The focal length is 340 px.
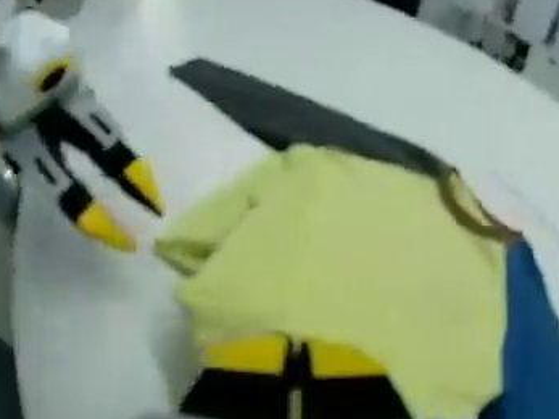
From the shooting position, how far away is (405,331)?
0.236m

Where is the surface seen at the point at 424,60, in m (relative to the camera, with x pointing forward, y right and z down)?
(0.696, 0.347, -0.350)

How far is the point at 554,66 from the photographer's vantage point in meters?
1.458

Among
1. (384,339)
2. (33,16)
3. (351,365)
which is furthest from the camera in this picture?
(384,339)

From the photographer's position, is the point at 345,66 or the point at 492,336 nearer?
the point at 492,336

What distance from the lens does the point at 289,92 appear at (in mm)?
492

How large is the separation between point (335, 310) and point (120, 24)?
0.889 metres

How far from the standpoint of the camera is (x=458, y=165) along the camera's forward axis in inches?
15.87

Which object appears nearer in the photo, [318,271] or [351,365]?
[351,365]

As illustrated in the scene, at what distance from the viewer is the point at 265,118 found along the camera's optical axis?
43.1cm

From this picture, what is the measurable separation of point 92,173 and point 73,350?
0.205m

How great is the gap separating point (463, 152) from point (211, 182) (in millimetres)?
346

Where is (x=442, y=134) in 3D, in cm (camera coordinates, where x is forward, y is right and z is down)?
(45.4, 24.3, -10.8)

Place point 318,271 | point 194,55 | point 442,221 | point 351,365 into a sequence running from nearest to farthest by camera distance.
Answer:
1. point 351,365
2. point 318,271
3. point 442,221
4. point 194,55

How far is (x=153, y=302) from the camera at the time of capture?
24.4 cm

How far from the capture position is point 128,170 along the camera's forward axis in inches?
9.64

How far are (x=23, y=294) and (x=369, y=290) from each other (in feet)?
0.971

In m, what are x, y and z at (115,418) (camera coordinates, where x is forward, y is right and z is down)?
(0.176, -0.110, 0.143)

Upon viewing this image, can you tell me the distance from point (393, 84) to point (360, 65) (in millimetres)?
92

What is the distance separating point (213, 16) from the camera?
2.620 ft

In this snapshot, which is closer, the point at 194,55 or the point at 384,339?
the point at 384,339

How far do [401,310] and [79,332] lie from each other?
9.92 inches

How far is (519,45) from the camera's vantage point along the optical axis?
224.0 centimetres
